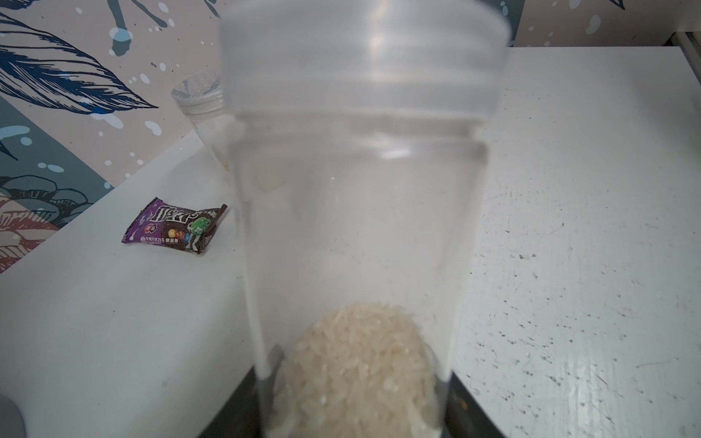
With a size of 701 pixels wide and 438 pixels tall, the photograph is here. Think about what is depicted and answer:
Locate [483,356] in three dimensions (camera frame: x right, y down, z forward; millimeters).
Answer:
(94, 93, 171)

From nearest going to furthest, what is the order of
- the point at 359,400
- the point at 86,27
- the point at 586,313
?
the point at 359,400, the point at 586,313, the point at 86,27

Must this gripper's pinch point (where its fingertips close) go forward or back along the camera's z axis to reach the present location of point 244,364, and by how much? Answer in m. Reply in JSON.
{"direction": "forward", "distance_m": 0.099}

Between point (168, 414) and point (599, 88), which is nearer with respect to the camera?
point (168, 414)

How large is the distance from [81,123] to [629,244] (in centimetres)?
67.9

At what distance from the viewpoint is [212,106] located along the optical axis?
0.233 m

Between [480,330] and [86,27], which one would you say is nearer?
[480,330]

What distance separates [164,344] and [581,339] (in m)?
0.325

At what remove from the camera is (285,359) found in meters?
0.076

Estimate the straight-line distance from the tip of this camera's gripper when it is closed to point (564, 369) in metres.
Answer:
0.160

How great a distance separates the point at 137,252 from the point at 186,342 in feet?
0.485

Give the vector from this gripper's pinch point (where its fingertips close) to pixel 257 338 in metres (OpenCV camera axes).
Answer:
(-0.078, 0.049, 0.116)

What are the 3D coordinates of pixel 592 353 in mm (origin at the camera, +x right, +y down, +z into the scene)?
(161, 87, 162)

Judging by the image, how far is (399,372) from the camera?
6.8 centimetres

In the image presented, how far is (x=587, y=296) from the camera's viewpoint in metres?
0.183

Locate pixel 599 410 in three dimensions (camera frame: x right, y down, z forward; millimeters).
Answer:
(149, 109, 145)

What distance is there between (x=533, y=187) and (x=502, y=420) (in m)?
0.200

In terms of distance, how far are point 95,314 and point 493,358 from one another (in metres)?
0.364

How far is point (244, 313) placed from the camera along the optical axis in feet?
0.723

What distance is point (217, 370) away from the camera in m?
0.195

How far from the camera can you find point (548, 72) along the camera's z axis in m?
0.378

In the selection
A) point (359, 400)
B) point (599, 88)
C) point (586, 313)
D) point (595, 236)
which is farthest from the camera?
point (599, 88)

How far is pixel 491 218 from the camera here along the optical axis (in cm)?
23.8

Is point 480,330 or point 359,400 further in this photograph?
point 480,330

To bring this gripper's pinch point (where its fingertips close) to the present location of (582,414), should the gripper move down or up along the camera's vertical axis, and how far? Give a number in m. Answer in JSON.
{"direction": "down", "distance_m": 0.061}

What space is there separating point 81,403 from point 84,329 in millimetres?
71

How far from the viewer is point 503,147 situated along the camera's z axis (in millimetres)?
295
